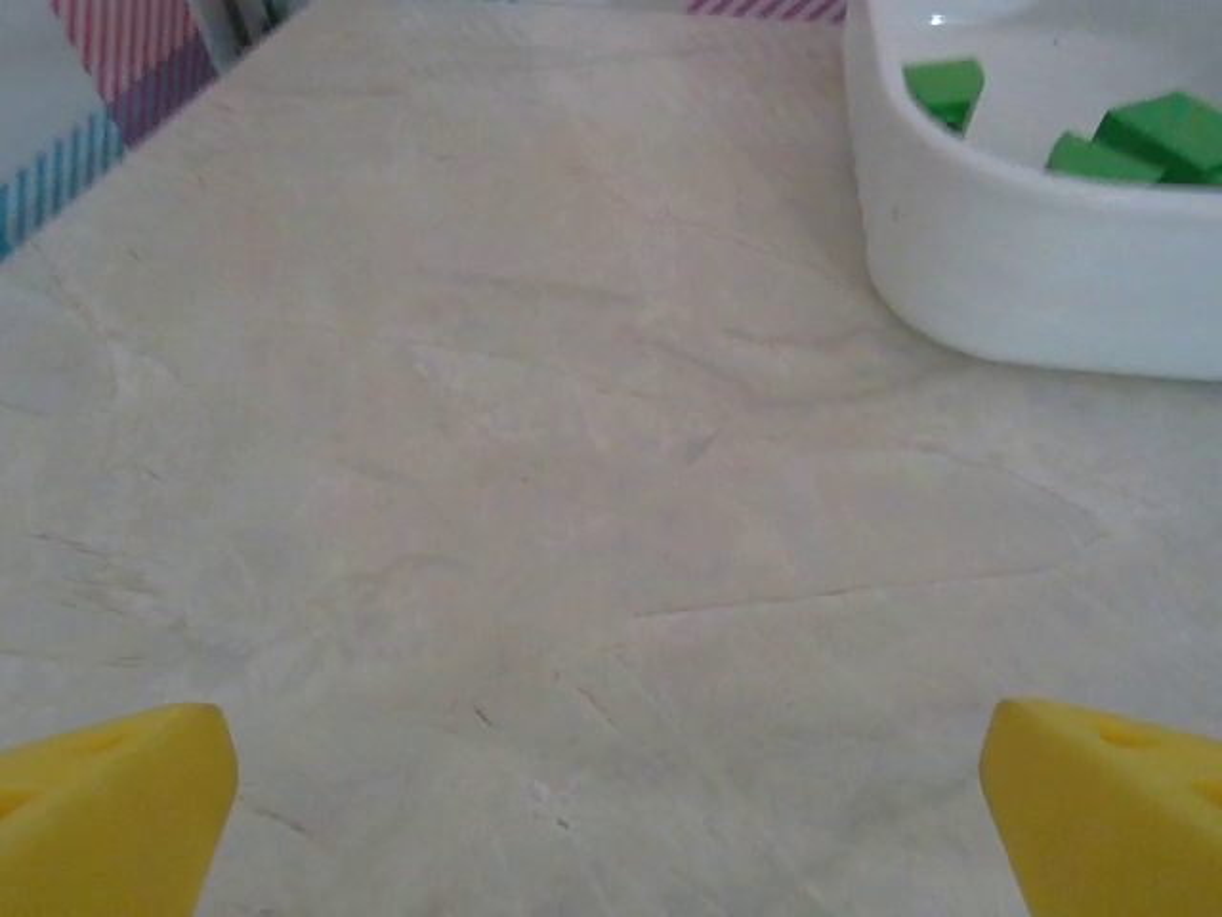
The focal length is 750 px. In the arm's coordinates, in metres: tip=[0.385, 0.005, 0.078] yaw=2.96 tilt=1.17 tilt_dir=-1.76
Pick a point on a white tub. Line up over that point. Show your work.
White tub: pixel (1032, 268)
Spot straight below the gripper: (605, 866)
Error right in the picture ≈ 0.105 m
Error up in the picture ≈ 0.119 m
Picture right, in the arm's axes = (cos(yaw), sin(yaw)) = (cos(2.96), sin(2.96)) = (-0.984, 0.181)
Picture up, in the arm's axes = (-sin(yaw), cos(yaw)) = (-0.181, -0.984)
Move = error right × picture right + error up × picture up = 0.105 × (-0.984, 0.181) + 0.119 × (-0.181, -0.984) = (-0.125, -0.098) m
Goal = tip + move = (0.385, 0.005) + (-0.125, -0.098) = (0.260, -0.093) m
Length of the move = √((-0.125)² + (-0.098)²) = 0.159 m
Already lined up (within 0.02 m)? 0.159 ≥ 0.02, so no
